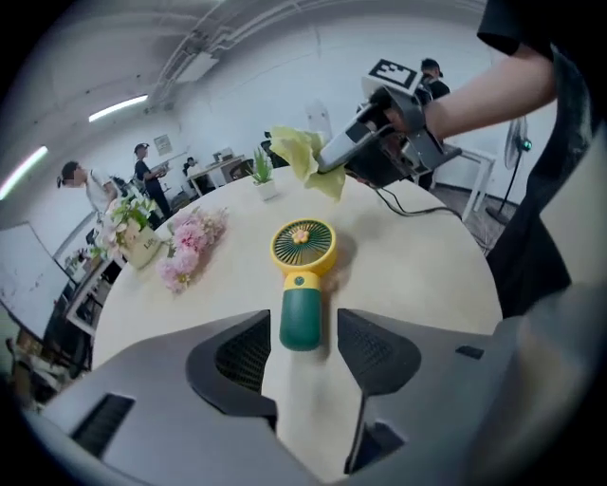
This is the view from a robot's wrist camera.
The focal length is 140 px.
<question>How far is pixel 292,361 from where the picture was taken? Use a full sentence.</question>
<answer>Pixel 292,361 appears at a camera distance of 109 mm.</answer>
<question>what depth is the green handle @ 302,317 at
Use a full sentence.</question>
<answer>The green handle @ 302,317 lies at roughly 111 mm from the camera.</answer>
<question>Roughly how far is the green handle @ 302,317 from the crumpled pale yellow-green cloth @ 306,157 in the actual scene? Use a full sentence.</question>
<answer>The estimated distance from the crumpled pale yellow-green cloth @ 306,157 to the green handle @ 302,317 is 166 mm.</answer>
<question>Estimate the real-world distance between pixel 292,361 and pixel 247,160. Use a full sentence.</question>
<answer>Taking depth into account, pixel 292,361 and pixel 247,160 are 3083 mm apart.</answer>
